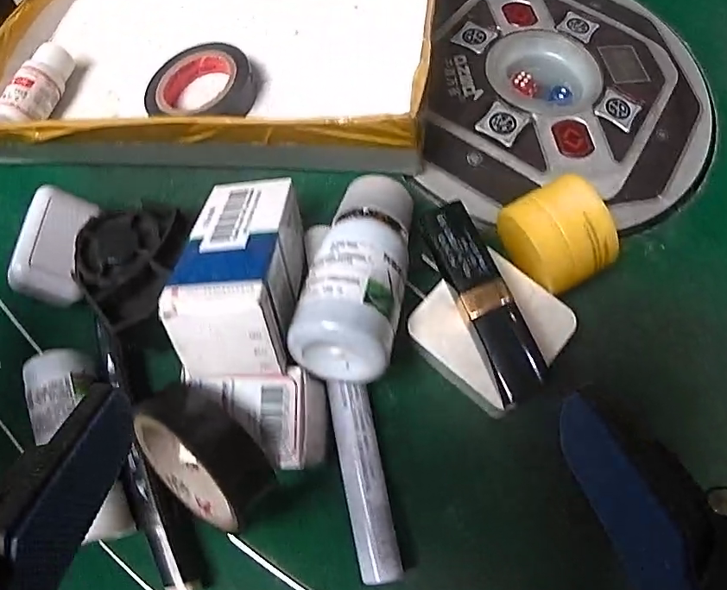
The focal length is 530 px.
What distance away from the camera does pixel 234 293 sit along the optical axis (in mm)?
156

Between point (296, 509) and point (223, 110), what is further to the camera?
point (223, 110)

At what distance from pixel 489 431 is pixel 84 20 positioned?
379mm

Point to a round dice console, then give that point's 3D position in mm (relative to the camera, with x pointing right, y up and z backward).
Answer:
(568,88), at (105, 103, -241)

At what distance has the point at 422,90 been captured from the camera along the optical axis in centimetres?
19.7

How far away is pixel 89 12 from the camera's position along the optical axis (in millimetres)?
319

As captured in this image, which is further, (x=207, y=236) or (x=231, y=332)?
(x=207, y=236)

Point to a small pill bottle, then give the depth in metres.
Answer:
(35, 82), 0.256 metres

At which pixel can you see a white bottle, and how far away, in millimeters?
(351, 295), 166 millimeters

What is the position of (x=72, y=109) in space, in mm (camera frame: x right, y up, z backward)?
(-182, 112, -282)

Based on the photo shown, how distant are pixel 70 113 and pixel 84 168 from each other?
0.165ft

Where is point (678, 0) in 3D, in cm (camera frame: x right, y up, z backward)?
(20.5, 18.1, -25.7)

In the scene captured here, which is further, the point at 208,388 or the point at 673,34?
the point at 673,34

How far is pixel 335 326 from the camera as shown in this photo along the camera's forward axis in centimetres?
16.1

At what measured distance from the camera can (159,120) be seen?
0.683ft

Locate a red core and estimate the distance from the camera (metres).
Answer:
[200, 78], 0.269 metres

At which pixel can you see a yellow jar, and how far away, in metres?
[559, 230], 0.179 metres

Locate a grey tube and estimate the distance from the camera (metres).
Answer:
(368,485), 0.181 metres

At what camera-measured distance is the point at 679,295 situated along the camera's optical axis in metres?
0.200

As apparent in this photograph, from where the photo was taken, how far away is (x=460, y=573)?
0.177 metres

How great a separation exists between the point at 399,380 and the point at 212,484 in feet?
0.271

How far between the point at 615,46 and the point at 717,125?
0.072 m

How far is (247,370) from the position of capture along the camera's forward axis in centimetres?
17.3
